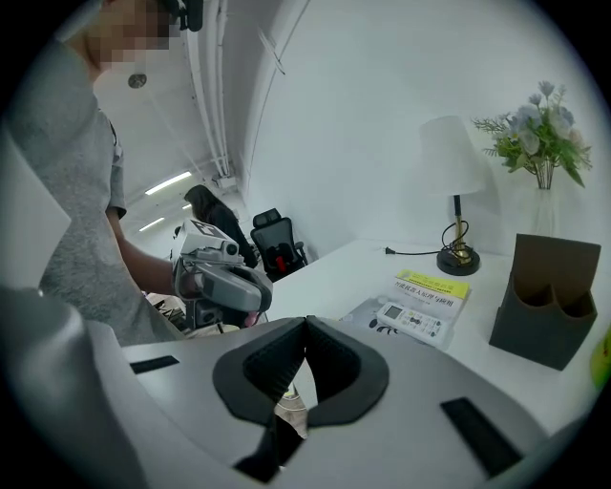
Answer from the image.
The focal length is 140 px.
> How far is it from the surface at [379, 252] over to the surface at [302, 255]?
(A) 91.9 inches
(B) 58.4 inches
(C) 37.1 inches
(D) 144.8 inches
(C)
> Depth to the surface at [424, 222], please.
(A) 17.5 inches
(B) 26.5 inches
(A)
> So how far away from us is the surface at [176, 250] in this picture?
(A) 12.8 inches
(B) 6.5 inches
(B)
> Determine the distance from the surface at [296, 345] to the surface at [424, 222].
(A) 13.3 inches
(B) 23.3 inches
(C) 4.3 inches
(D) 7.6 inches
(B)
